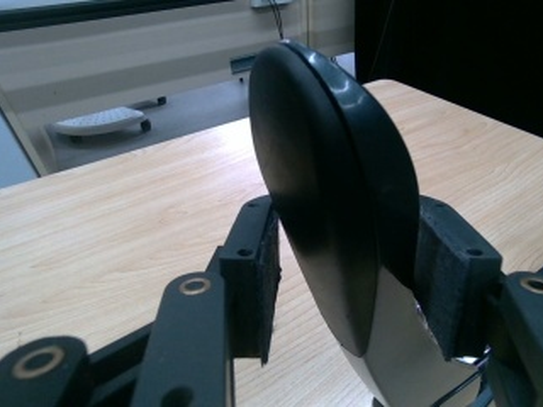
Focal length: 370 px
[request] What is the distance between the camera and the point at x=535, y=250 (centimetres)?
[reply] Looks like 33.4 centimeters.
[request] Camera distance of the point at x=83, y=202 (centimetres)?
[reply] Looks like 46.4 centimeters.
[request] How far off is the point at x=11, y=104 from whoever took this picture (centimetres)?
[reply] Somewhere near 128.2 centimeters.
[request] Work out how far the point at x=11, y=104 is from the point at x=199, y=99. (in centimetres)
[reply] I get 109.4 centimeters.
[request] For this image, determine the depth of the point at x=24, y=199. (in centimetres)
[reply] Roughly 48.0 centimeters from the viewpoint.
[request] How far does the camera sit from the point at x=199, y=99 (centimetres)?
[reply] 224.5 centimeters.
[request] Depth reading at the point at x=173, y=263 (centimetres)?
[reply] Around 36.7 centimeters.
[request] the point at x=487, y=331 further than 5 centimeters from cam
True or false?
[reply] True.
